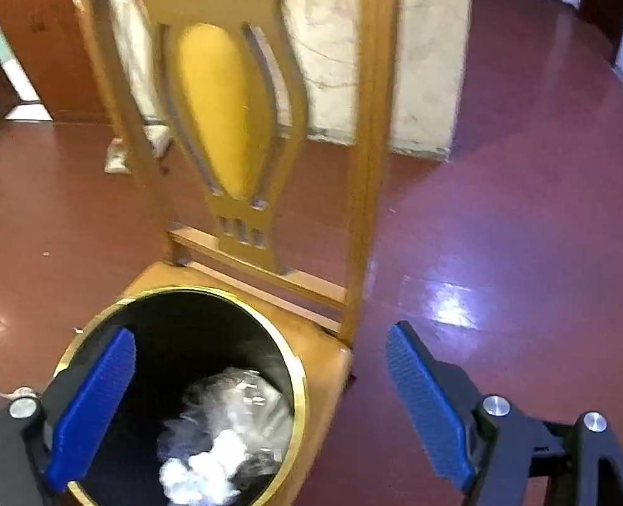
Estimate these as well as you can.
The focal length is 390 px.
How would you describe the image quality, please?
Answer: Slightly blurry, with glare on the floor.
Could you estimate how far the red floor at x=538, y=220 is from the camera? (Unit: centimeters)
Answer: The camera is 115.9 centimeters from the red floor at x=538, y=220.
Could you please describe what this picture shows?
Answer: A gripper with blue pads is positioned over a round black container with a gold-coloured rim, which holds some crumpled plastic and white material and sits on a wooden chair in a room with a shiny reddish floor.
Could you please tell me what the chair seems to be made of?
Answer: The chair seems to be made of wood.
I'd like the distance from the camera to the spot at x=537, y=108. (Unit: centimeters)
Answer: It's roughly 149.3 centimeters from the lens.
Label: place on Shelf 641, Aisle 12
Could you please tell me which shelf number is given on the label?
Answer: The label gives shelf number 641.
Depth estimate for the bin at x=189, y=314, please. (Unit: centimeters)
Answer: It's 38.0 centimeters away.
